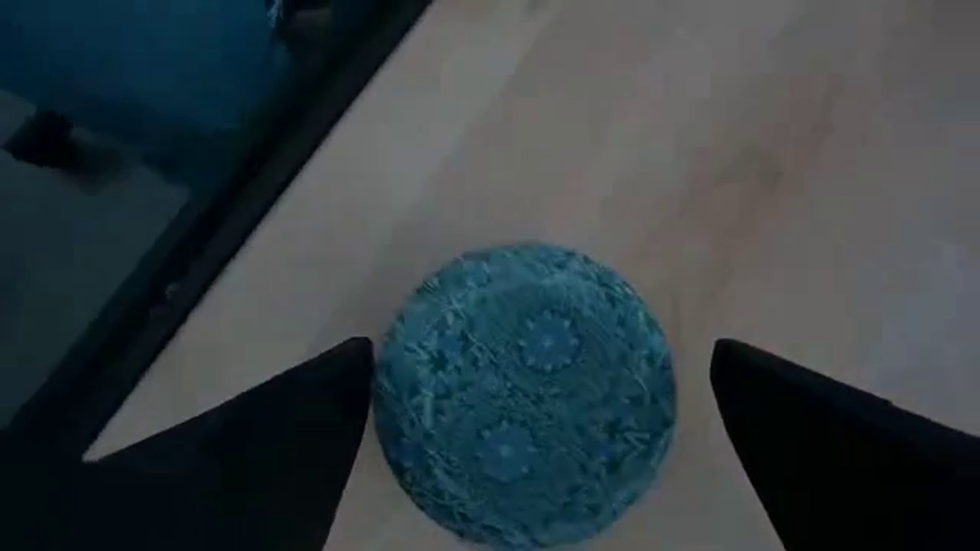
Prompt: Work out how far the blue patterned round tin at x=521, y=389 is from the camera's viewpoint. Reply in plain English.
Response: Somewhere near 9.5cm.

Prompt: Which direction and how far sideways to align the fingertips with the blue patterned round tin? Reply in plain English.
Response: 0.5cm to the left to line up with the blue patterned round tin.

